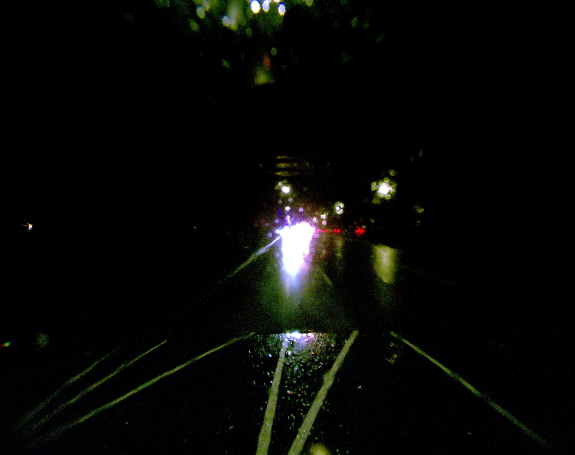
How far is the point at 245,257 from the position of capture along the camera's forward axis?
10.1 metres

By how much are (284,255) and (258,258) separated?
5.27ft

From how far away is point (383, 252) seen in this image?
12.1 metres

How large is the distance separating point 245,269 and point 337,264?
4.04 metres

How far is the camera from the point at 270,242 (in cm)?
2170

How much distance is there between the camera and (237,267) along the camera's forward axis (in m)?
7.92

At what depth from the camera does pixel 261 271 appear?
773 centimetres

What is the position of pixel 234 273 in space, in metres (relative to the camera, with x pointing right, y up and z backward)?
(-1.87, -1.50, -7.01)

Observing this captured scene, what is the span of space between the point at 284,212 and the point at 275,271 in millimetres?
51769

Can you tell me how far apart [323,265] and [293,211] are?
49199 mm

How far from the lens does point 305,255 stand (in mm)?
12037

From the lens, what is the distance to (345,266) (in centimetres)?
850

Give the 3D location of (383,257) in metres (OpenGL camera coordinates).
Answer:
(4.83, -1.43, -10.33)

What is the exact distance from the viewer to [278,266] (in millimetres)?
8752

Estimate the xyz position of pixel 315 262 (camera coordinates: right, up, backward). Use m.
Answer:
(1.31, -1.56, -9.73)

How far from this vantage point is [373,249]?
46.6 feet
